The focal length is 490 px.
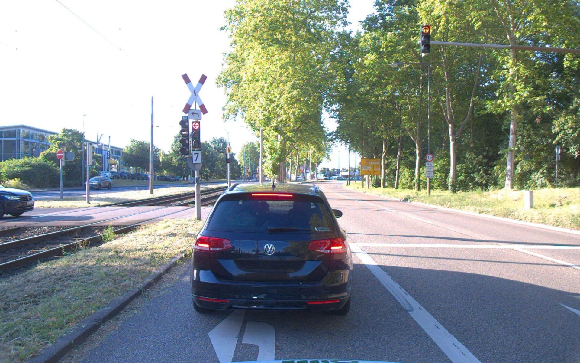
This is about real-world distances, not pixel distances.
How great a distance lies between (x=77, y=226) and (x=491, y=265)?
1207 centimetres

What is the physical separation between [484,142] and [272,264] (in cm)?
4996

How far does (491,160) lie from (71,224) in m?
45.4

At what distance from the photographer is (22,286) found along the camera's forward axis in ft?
21.1

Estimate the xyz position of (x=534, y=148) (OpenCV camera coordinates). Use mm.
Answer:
(18534, -2186, 37670)

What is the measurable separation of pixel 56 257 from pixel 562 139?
28.2 meters

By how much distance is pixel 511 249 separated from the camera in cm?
1116

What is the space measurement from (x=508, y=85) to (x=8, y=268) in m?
29.7

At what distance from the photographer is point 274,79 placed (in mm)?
34905

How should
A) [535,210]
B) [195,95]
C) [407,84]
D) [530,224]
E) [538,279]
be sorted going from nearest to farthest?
1. [538,279]
2. [195,95]
3. [530,224]
4. [535,210]
5. [407,84]

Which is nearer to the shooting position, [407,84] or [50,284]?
[50,284]

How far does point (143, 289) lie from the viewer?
636 centimetres

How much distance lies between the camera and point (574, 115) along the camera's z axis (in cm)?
2853

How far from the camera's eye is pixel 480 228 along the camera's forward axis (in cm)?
1610

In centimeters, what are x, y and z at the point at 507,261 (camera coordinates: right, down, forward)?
(415, 153, 951)

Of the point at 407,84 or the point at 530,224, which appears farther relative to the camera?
the point at 407,84

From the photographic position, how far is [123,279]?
22.2 ft

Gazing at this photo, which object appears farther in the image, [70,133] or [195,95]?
[70,133]

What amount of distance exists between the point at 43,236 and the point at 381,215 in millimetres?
13508

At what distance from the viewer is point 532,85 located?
34973 mm

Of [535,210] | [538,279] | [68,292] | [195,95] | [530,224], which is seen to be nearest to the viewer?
[68,292]

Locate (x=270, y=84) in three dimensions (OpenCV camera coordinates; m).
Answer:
(-1.84, -6.73, 36.55)

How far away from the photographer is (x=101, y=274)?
683 cm
